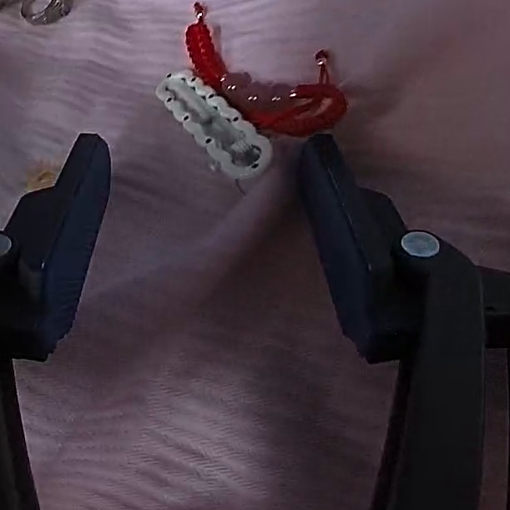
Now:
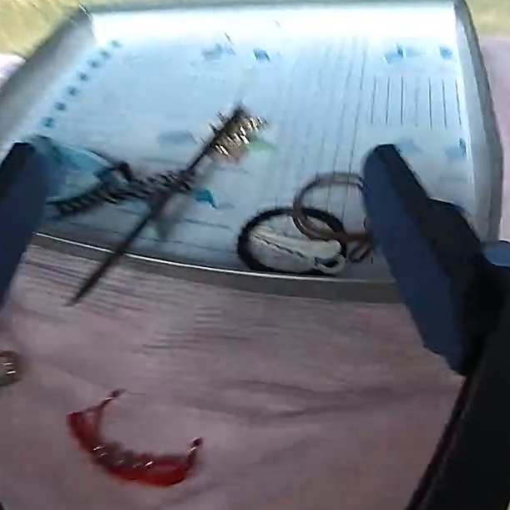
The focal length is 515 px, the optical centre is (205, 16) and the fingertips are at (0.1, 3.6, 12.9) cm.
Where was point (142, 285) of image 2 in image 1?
out of view
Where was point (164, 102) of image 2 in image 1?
out of view
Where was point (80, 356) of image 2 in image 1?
out of view
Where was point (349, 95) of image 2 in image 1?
out of view
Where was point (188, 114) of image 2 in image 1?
out of view
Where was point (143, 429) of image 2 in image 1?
[267, 42]
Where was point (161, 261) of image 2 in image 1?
out of view
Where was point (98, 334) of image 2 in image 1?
out of view
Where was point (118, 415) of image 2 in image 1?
[231, 27]
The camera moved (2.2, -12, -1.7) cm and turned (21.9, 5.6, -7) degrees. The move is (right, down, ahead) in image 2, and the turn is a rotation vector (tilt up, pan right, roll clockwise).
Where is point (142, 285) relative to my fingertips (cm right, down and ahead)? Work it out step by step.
Same point in image 1: out of view, so can't triangulate
Depth ≈ 24.4 cm
Right of the camera ≈ -3.3 cm
Down from the camera ≈ 14.2 cm
From the fingertips = (right, down, depth) − fingertips = (-3.3, 14.2, 24.4) − (0.1, 3.6, 12.9) = (-3.4, 10.6, 11.5) cm
If I closed now, would that point be between the fingertips? no
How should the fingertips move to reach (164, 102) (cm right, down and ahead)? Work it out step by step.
Same point in image 1: out of view, so can't triangulate
Depth ≈ 38.0 cm
Right of the camera = (x − centre x) × depth / focal length = (164 − 205) × 38.0 / 515 = -3.0 cm
Down from the camera = (y − centre y) × depth / focal length = (102 − 16) × 38.0 / 515 = 6.3 cm
From the fingertips = (right, down, depth) − fingertips = (-3.0, 6.3, 38.0) − (0.1, 3.6, 12.9) = (-3.1, 2.7, 25.1) cm
If I closed now, would that point be between the fingertips? no
